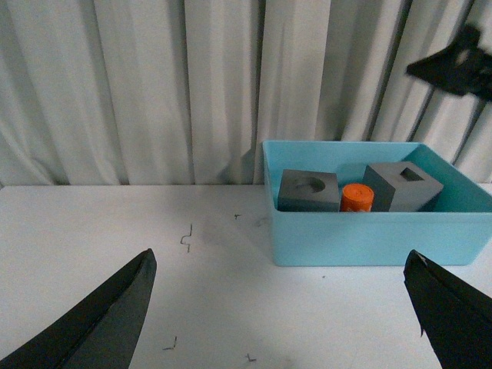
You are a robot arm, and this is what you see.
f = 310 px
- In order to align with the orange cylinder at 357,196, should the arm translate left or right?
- Right.
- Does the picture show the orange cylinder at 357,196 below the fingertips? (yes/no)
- No.
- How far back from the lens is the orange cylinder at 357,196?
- 45.1 centimeters.
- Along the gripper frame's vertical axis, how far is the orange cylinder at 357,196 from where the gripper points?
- 16.6 centimeters down.
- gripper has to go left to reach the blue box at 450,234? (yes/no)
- No.
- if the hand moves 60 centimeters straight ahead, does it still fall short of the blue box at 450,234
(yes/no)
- No.
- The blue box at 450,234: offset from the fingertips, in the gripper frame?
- 26.6 centimeters right; 18.8 centimeters down; 24.6 centimeters forward.
